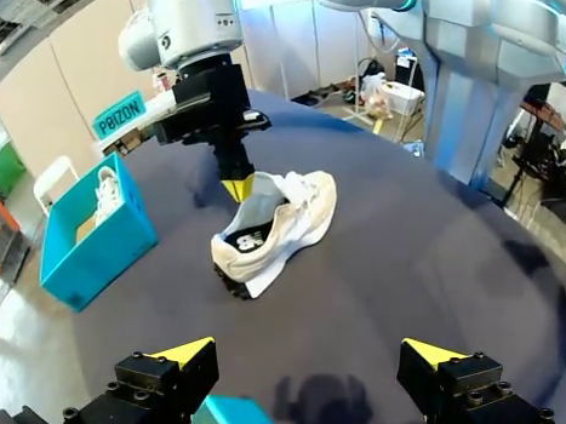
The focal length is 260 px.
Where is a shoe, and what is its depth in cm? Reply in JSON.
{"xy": [286, 215], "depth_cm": 39.1}
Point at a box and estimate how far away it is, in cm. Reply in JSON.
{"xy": [133, 236], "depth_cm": 46.6}
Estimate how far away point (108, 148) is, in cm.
130.0
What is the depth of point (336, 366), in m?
0.35
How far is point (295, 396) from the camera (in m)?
0.33
